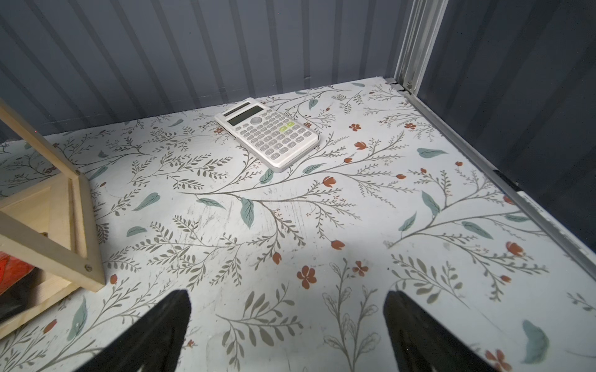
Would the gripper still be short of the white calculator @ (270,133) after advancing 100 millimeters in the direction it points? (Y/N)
Y.

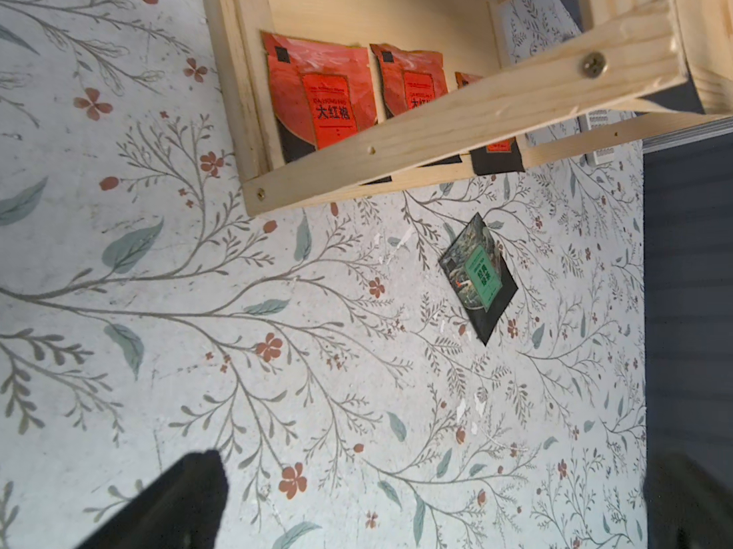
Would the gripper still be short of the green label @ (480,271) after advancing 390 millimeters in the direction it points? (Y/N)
N.

